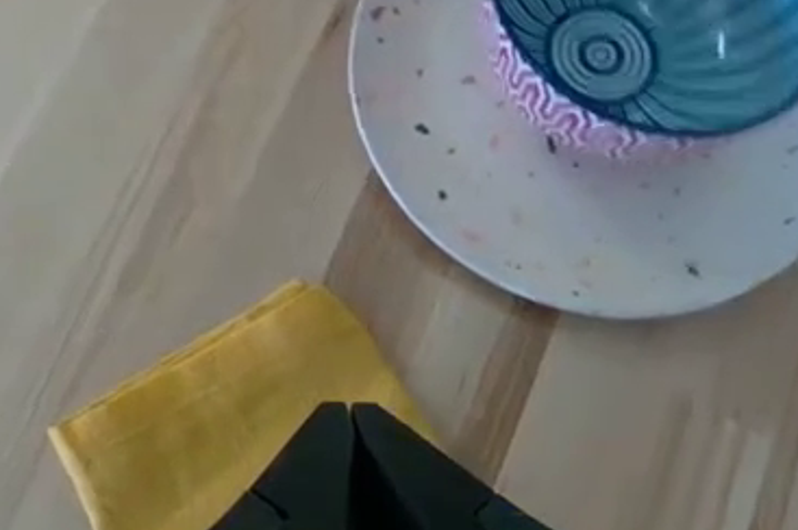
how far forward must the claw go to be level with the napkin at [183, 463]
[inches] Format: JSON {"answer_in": 4.5}
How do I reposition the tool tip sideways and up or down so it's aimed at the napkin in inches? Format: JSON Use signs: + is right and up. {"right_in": -2.0, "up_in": -2.9}
